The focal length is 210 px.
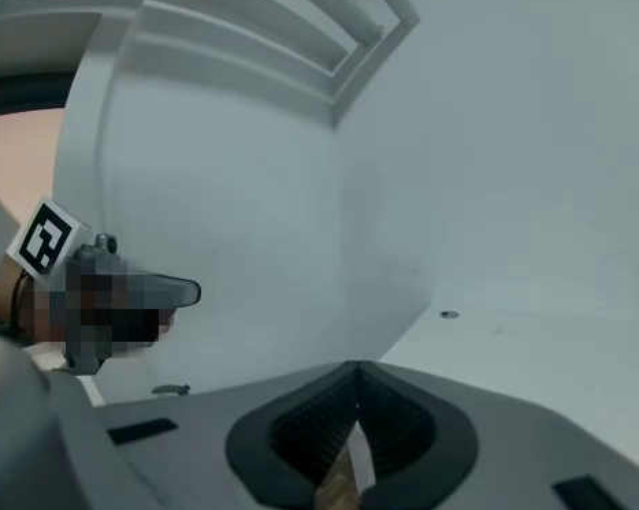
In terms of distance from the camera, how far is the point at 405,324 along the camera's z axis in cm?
84.2

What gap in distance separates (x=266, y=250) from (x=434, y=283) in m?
0.665

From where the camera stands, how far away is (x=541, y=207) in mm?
417

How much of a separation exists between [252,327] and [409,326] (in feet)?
2.142

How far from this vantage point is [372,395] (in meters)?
0.085

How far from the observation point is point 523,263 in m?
0.480

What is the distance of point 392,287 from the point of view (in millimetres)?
875

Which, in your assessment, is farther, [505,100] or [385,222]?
[385,222]

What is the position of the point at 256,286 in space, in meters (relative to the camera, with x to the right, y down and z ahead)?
(-0.233, 0.114, 0.758)

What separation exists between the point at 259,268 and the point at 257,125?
54.7 cm

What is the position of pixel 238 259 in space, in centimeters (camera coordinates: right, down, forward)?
(-28.0, 1.4, 71.3)

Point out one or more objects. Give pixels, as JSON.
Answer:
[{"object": "table", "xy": [561, 371]}]

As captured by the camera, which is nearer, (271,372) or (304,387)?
(304,387)

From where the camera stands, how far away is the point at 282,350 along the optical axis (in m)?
0.829

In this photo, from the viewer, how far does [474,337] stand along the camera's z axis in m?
0.459

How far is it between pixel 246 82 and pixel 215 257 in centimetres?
67.2

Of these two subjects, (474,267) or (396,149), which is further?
(396,149)

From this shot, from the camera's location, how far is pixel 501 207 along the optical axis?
1.688 ft
